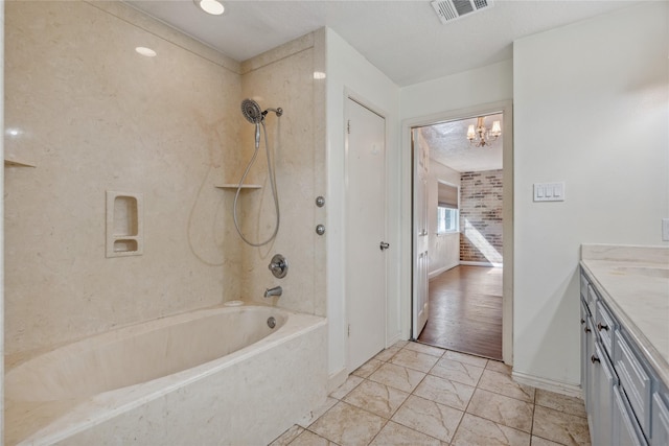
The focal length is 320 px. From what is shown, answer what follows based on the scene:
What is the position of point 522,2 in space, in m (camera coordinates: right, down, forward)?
(1.07, -1.26, 1.85)

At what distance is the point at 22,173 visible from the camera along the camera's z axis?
1.54 m

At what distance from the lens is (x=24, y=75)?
1540mm

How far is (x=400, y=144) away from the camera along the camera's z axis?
3014mm

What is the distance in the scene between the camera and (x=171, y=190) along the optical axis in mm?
2154

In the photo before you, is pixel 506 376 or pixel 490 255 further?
pixel 490 255

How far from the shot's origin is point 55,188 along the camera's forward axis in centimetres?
164

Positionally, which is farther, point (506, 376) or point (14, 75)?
point (506, 376)

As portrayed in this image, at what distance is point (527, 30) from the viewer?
211 centimetres

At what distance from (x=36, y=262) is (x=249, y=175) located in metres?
1.36

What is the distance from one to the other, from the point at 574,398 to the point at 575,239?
3.27ft

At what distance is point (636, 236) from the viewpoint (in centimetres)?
188

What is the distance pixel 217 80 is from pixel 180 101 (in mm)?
397

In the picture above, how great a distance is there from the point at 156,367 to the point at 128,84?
66.0 inches

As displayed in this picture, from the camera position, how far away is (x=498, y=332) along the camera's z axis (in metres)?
3.18

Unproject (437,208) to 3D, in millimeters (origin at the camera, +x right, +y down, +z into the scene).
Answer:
(2132, -303, 6707)

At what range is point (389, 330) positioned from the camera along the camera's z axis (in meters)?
2.87

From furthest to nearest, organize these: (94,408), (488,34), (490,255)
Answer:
(490,255)
(488,34)
(94,408)

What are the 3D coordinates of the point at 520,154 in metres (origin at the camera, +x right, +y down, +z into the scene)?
(1.26, -0.47, 2.21)

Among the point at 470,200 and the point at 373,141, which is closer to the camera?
the point at 373,141

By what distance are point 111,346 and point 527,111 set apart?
2889mm

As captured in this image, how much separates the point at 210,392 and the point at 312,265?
3.29ft

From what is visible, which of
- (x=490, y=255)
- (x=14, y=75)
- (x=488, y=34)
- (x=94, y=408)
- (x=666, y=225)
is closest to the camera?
(x=94, y=408)
